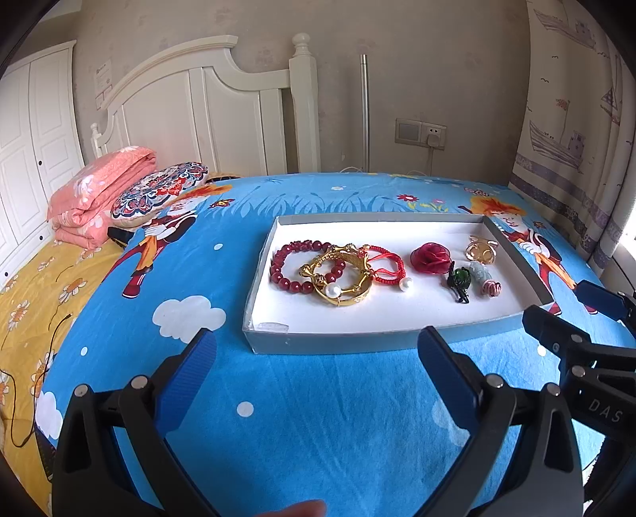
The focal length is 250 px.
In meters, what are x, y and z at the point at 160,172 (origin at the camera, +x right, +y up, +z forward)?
(-0.572, 0.325, 0.720)

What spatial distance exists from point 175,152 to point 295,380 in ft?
3.747

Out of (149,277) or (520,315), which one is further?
(149,277)

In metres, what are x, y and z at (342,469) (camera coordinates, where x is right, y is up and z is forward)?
(0.016, -0.129, 0.111)

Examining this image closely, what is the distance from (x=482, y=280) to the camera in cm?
21.5

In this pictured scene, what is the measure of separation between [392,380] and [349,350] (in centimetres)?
4.1

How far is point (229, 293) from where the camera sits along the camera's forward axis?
0.240m

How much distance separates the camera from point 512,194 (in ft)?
1.463

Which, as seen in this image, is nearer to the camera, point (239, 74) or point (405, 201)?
point (405, 201)

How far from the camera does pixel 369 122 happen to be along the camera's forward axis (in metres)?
0.714

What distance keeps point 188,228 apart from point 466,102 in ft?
2.846

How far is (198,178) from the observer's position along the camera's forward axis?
0.671 meters

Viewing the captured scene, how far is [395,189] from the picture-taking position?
1.403 feet

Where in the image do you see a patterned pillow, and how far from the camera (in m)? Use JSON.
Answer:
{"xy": [159, 191], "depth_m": 0.580}

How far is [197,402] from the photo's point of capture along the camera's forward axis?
0.486 feet

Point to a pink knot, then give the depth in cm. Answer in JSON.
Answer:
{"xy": [491, 287], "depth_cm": 19.9}

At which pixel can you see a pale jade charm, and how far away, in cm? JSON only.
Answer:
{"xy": [479, 271], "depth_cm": 22.3}

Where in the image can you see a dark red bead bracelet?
[286,275]

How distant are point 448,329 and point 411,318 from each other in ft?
0.145

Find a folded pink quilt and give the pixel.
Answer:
[95,191]

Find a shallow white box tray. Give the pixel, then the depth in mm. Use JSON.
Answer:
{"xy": [358, 342], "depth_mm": 168}

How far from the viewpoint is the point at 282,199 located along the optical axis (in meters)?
0.408

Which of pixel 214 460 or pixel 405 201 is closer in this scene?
pixel 214 460
